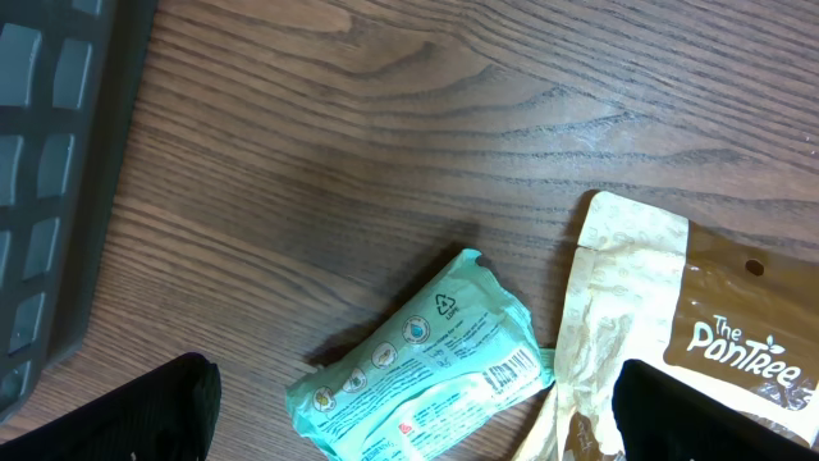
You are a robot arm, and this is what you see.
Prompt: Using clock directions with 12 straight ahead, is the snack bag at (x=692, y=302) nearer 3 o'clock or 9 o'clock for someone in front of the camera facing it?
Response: 9 o'clock

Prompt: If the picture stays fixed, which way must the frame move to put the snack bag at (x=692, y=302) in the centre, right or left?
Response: right

